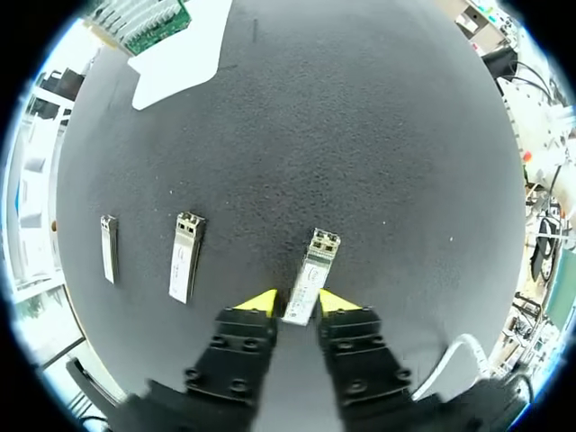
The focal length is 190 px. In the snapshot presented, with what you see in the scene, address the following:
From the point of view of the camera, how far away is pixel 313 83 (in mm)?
97

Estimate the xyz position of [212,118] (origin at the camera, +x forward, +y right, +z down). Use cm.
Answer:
(9.8, -5.3, -6.4)

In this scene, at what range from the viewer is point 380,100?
0.098 m

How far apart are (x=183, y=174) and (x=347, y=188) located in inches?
3.90

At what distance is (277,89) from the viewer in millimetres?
97

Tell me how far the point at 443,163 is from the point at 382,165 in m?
0.055

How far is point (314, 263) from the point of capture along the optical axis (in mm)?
95

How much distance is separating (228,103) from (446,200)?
16.0cm

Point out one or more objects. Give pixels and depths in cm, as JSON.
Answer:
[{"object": "optical module", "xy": [310, 268], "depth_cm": 9.5}]

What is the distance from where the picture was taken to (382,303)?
0.345 feet

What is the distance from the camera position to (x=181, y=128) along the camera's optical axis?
0.320ft

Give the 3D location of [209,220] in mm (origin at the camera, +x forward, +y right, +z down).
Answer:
(101, -51, 0)

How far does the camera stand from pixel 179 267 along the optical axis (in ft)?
0.310

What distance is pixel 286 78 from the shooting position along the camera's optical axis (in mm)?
97

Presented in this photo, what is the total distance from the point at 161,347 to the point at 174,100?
204 mm
